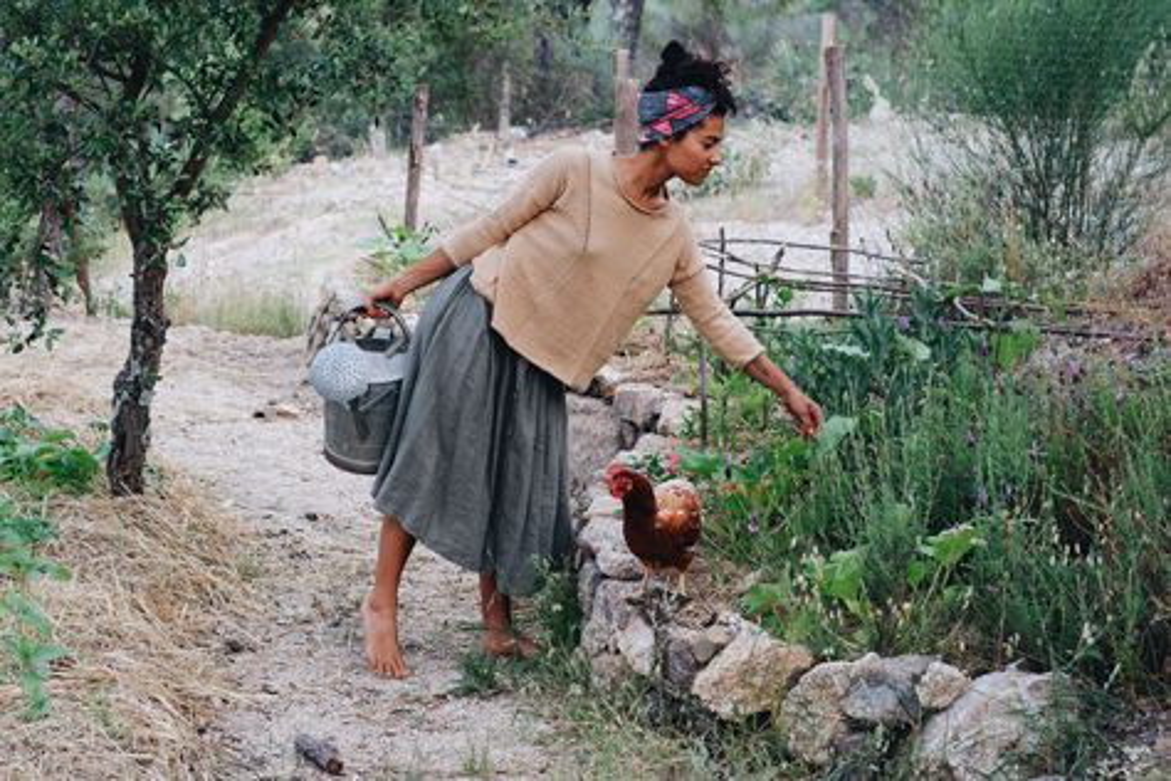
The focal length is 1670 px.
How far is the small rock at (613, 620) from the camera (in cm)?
479.7
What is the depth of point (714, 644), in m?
4.422
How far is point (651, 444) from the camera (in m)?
5.971
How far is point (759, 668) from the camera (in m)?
4.273
